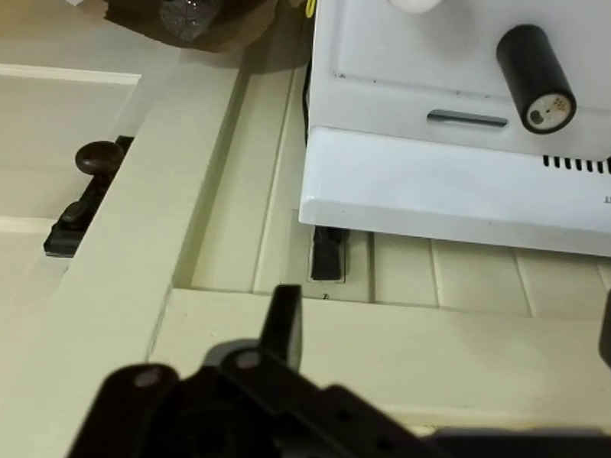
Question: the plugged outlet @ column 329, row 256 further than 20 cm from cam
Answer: Yep.

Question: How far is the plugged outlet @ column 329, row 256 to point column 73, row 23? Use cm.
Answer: Best guess: 87.3 cm.

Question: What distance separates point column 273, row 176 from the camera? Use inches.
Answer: I'd estimate 24.4 in.

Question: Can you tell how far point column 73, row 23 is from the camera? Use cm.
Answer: Depth: 111.9 cm.

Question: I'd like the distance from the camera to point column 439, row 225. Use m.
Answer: About 0.507 m from the camera.

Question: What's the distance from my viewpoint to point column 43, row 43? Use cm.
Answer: Somewhere near 104.7 cm.

